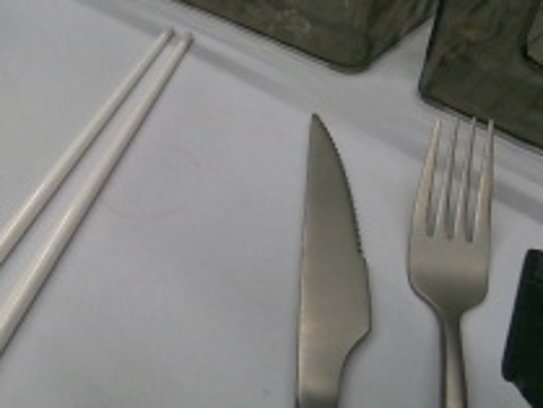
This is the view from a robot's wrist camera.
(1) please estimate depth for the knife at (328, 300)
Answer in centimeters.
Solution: About 18 centimeters.
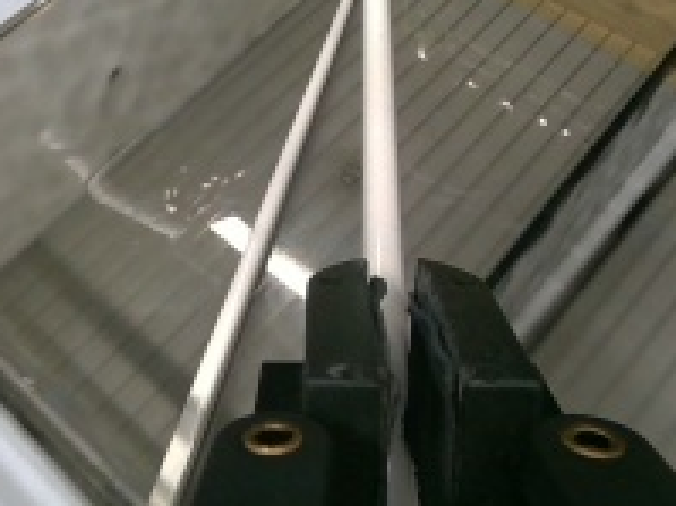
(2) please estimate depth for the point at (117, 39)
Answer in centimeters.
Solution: About 24 centimeters.
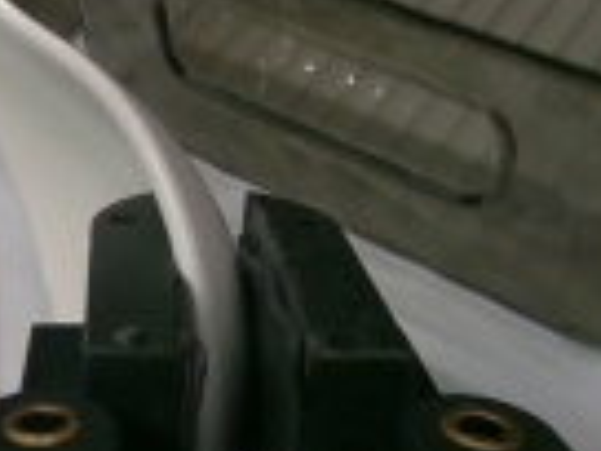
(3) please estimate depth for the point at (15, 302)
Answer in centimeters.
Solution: About 23 centimeters.
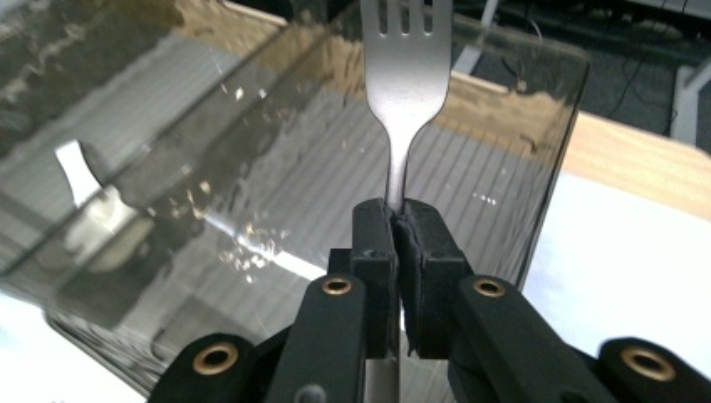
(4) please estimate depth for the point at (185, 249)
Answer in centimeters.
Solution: About 19 centimeters.
